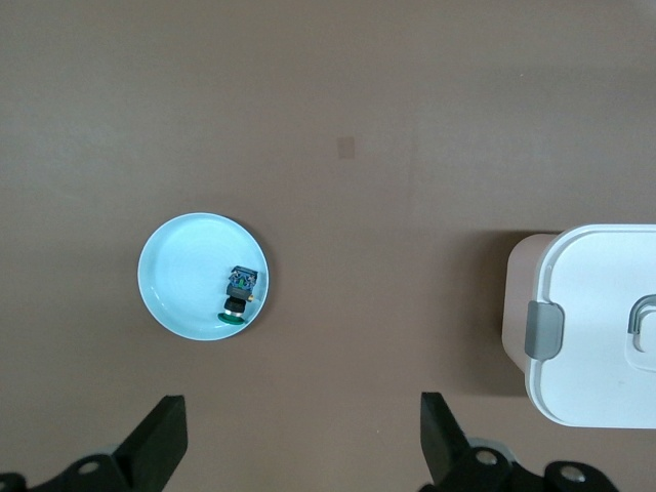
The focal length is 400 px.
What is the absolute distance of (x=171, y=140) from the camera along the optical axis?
55.1 cm

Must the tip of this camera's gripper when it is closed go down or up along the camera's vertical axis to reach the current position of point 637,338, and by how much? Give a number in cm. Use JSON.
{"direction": "down", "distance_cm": 3.4}

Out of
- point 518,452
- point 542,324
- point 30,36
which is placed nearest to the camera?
point 542,324

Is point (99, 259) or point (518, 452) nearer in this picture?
point (99, 259)

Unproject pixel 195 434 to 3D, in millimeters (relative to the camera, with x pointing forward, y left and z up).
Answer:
(607, 209, -283)

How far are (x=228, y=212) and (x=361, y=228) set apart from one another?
19.1 cm

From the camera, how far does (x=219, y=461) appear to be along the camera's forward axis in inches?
24.14

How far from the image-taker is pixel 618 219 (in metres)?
0.57

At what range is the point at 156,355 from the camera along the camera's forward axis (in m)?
0.59

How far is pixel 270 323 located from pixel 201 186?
22.1 centimetres

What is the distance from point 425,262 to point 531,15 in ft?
1.20

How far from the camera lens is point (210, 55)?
1.762 feet

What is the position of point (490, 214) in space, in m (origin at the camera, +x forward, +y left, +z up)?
(0.569, -0.228, 0.051)

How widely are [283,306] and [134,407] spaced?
27.8 centimetres

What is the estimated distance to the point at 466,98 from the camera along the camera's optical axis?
1.797 feet

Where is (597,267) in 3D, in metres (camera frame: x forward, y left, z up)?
(0.418, -0.282, -0.018)

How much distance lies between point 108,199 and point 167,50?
0.22 meters

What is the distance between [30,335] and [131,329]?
15.2 cm

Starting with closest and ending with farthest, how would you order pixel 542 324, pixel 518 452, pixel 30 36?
pixel 542 324
pixel 30 36
pixel 518 452

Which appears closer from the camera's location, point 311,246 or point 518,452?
point 311,246

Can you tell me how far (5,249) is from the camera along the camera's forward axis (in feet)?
1.86

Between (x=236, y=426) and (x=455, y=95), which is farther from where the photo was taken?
(x=236, y=426)

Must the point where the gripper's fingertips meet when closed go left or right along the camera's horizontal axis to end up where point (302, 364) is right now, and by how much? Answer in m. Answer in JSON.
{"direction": "left", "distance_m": 0.032}

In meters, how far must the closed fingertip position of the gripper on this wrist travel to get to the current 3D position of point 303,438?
0.50

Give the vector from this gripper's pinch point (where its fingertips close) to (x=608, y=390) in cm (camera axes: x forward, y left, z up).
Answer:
(27.0, -31.6, -9.2)

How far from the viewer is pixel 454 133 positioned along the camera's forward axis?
554 mm

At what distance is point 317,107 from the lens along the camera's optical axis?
547mm
